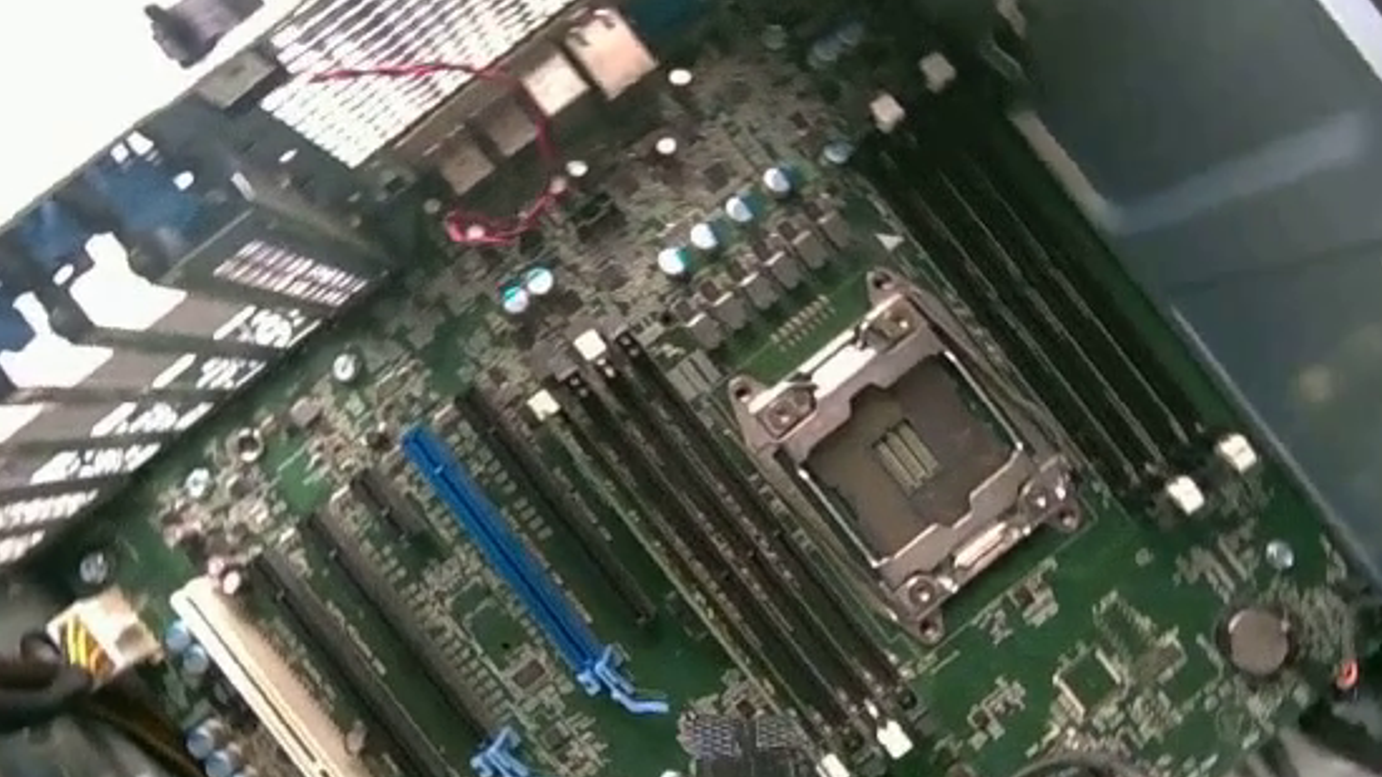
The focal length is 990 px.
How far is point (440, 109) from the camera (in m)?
0.28
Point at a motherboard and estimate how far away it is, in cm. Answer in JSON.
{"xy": [805, 423], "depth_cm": 30.6}
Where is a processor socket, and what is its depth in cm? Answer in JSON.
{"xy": [900, 426], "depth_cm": 31.4}
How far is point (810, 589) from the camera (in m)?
0.31
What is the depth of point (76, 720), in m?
0.29
